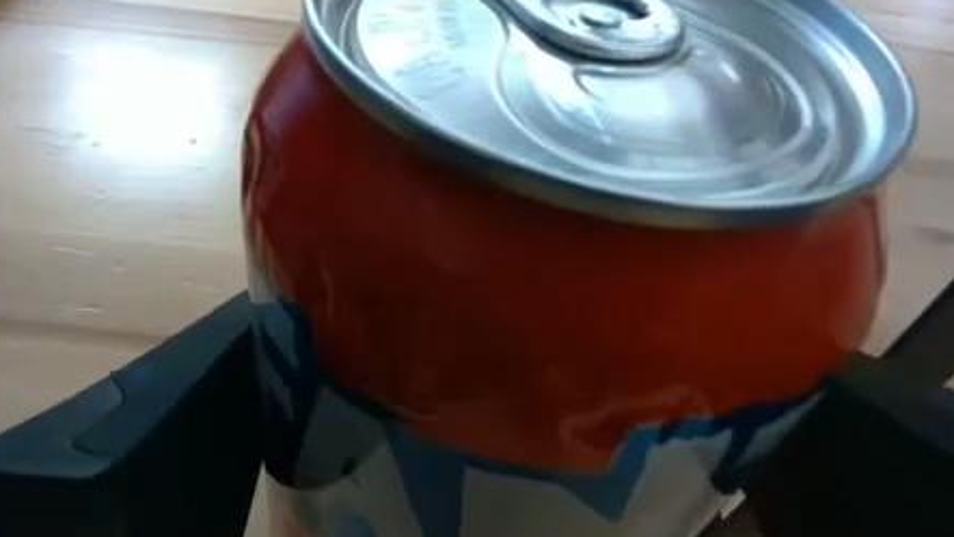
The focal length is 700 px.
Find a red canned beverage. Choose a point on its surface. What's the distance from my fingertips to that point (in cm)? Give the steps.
Where the fingertips would meet: at (491, 318), depth ~ 11.0 cm
Red canned beverage: at (581, 124), depth ~ 6.0 cm
Ahead = object depth - fingertip depth = 6.0 - 11.0 = -5.0 cm
Right of the fingertips ~ 0.3 cm
Down from the fingertips ~ -2.5 cm
Straight-line distance = sqrt(ahead**2 + right**2 + down**2) = sqrt((-5.0)**2 + 0.3**2 + (-2.5)**2) = 5.6 cm
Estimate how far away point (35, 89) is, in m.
0.242
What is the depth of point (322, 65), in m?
0.063
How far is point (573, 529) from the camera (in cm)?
6.8
